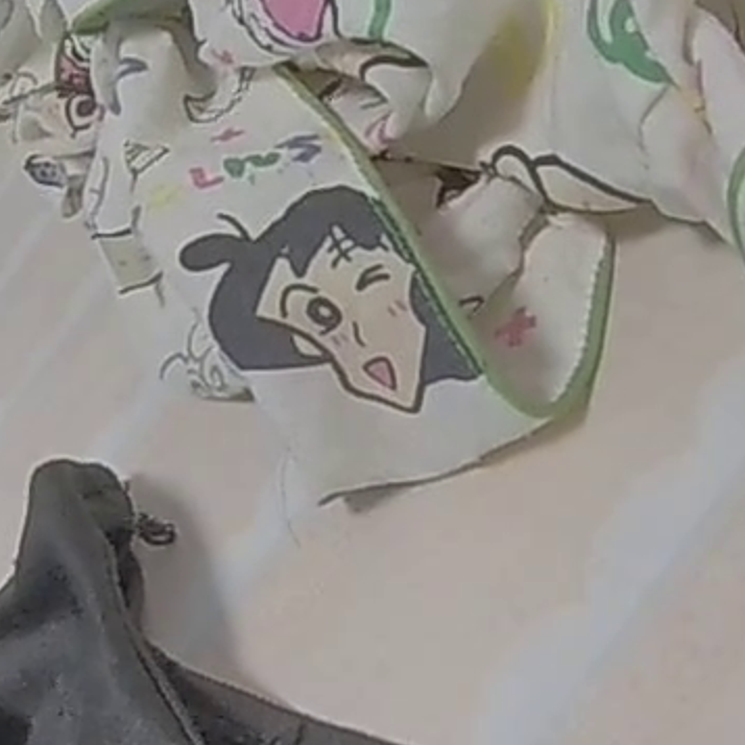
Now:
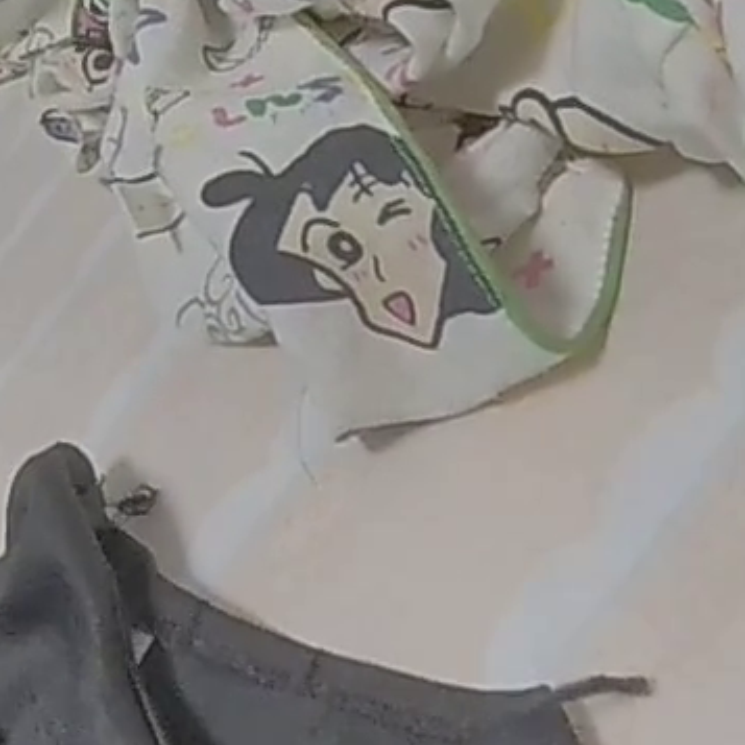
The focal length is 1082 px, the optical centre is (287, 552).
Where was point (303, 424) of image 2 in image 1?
[286, 485]
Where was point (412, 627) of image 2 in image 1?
[396, 694]
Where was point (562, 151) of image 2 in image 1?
[543, 207]
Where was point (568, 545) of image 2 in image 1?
[552, 614]
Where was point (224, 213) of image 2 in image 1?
[202, 277]
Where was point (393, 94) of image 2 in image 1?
[372, 151]
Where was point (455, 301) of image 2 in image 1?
[435, 367]
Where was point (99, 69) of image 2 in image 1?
[81, 117]
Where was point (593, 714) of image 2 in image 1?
out of view
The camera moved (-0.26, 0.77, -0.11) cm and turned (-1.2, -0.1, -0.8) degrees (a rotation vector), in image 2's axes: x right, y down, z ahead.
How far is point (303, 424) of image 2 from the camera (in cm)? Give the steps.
Match in image 1: (286, 485)
Lens distortion: small
With the camera's turn undone = (286, 485) rotated by (1.2, 0.1, 0.8) degrees = (289, 462)
Parallax in y = 462 - 424 = 38 px
Pixels from centre = 462 - 552 = -90 px
Depth = (focal length * move down - pixels from centre * move ahead) / parallax = (1082 * 0.77 - (-90) * (-0.11)) / 38 = (833.14 - 9.9) / 38 = 823.24 / 38 = 21.7 cm
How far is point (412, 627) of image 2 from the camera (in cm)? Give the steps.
Match in image 1: (396, 694)
Lens distortion: small
With the camera's turn undone = (396, 694) rotated by (1.2, 0.1, 0.8) degrees = (396, 673)
Parallax in y = 673 - 627 = 46 px
Pixels from centre = 673 - 552 = 121 px
Depth = (focal length * move down - pixels from centre * move ahead) / parallax = (1082 * 0.77 - 121 * (-0.11)) / 46 = (833.14 - (-13.31)) / 46 = 846.45 / 46 = 18.4 cm
